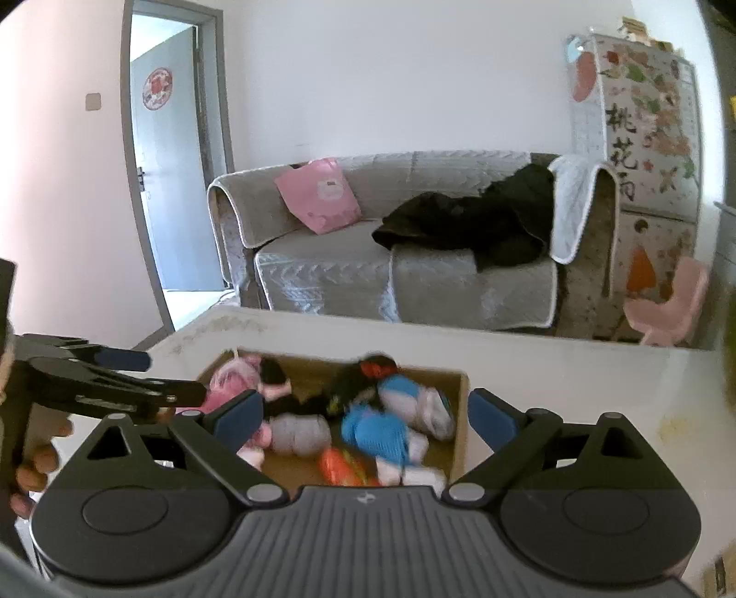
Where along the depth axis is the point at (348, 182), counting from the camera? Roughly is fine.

1.67 metres

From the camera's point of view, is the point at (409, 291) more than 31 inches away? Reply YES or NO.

YES

